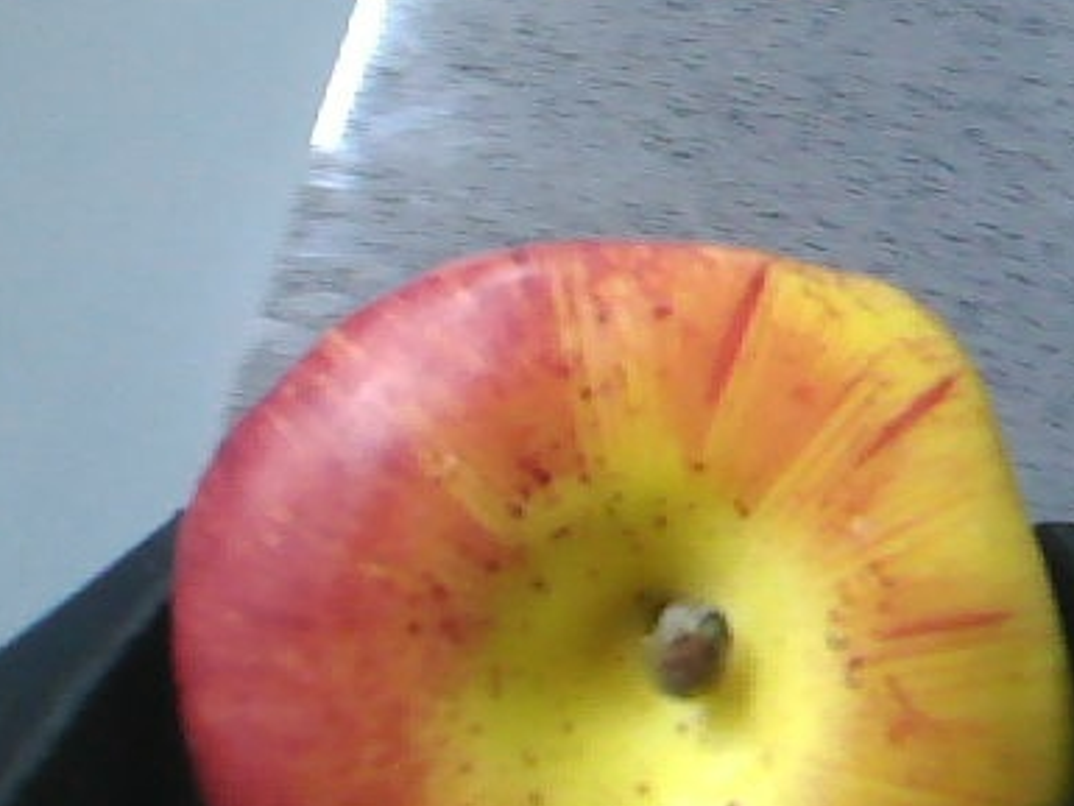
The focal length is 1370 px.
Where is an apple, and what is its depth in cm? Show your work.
Location: (617, 628)
Edges: (174, 612), (1053, 612)
Size in pixels = 1053 - 174 = 879 px
Actual size ≈ 6.0 cm
Depth = focal length * actual size / size in pixels = 1370 * 6.0 / 879 = 9.4 cm
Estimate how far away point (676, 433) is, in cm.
9.7
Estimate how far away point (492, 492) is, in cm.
9.3
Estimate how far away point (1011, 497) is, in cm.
9.9
